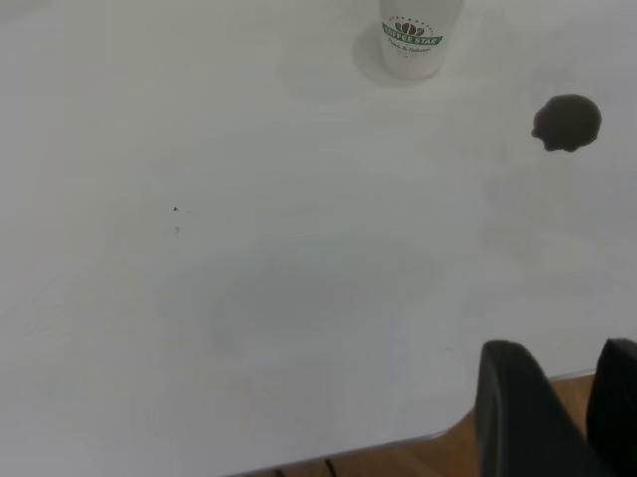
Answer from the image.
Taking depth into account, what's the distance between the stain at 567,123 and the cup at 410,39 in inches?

6.6 inches

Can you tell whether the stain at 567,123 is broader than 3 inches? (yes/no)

no

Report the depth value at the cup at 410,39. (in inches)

21.5 inches

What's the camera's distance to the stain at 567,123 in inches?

22.5 inches

